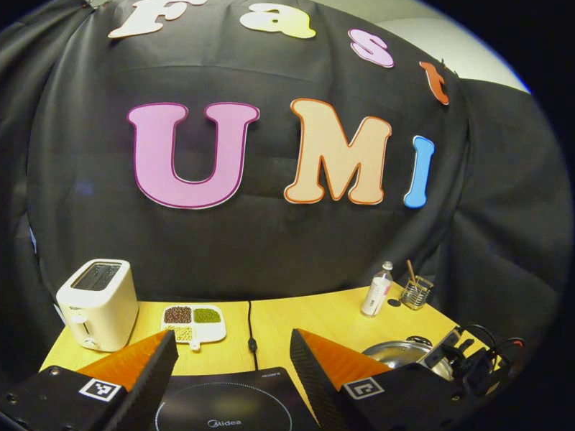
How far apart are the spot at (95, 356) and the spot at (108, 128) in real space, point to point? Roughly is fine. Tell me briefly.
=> Just about 0.60 meters.
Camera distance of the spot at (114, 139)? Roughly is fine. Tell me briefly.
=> The spot at (114, 139) sits about 0.41 meters away.
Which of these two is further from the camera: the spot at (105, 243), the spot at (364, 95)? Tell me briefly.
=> The spot at (364, 95), it's more distant.
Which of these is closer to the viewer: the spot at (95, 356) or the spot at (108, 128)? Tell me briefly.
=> The spot at (95, 356) sits closer.
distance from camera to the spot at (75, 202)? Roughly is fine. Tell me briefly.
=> 0.39 meters.
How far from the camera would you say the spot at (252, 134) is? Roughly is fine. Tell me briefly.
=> 0.52 meters from the camera.
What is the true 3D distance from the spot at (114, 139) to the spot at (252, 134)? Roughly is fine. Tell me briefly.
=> It comes to 0.34 meters.
